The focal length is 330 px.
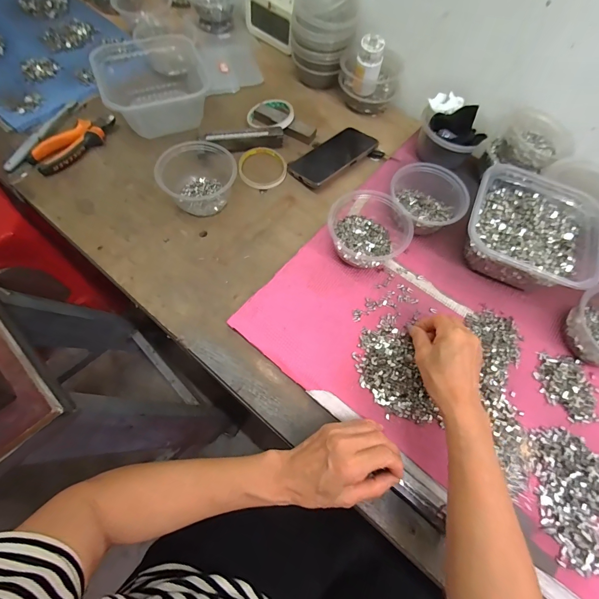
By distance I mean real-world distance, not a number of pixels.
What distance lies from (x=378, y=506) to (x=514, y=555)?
0.138 m

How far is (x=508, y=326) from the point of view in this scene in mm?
457

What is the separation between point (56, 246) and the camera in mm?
834

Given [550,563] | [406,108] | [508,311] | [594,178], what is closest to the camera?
[550,563]

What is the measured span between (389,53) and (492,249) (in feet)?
1.342

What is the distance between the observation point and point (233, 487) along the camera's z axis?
33.6 cm

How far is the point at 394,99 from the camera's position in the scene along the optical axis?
63.6 centimetres

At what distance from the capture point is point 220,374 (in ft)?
1.380

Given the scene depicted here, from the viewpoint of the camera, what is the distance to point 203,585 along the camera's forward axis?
398mm

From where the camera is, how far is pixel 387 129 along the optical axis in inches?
25.12

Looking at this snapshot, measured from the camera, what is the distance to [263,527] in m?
0.539

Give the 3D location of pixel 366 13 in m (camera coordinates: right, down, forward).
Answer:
(0.114, -0.488, 0.558)

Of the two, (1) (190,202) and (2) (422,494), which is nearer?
(2) (422,494)

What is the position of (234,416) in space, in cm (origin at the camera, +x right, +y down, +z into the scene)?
(-20.9, 37.5, 104.7)

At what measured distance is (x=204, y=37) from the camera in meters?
0.700

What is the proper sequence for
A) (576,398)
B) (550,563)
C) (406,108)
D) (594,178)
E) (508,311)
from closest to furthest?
(550,563)
(576,398)
(508,311)
(594,178)
(406,108)

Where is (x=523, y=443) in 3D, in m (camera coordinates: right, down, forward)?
(0.273, 0.175, 0.398)

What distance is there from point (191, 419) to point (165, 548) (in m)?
0.299

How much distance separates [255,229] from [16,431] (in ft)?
1.338

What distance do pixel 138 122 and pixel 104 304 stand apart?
714 millimetres

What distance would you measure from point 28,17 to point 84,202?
0.503 meters

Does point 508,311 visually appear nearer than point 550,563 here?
No
